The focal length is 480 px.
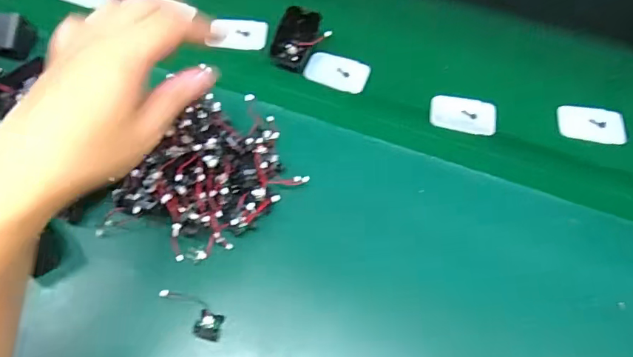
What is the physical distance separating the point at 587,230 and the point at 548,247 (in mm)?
37

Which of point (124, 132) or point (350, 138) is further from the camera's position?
point (350, 138)

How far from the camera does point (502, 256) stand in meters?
0.474

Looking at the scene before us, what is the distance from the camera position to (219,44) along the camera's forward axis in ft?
1.863

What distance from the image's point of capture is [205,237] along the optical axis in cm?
44.5

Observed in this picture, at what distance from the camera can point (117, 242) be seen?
1.494ft

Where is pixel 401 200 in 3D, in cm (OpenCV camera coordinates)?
(8.7, 2.2, 48.9)

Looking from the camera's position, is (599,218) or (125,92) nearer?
(125,92)

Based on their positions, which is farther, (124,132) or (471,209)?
(471,209)

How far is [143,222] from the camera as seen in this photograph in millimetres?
461

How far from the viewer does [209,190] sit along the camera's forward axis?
447mm

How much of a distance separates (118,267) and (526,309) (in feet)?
1.291

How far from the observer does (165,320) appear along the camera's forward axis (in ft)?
1.550

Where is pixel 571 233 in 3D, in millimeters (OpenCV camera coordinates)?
(242, 52, 453)

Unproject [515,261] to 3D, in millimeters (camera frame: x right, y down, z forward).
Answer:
(196, 82, 470)

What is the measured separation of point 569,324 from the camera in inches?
17.53

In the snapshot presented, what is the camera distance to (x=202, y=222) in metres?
0.428

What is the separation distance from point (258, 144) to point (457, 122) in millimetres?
226

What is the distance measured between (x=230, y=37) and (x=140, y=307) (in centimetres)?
31.9

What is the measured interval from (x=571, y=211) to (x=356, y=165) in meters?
0.210

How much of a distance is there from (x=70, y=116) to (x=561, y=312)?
1.444ft
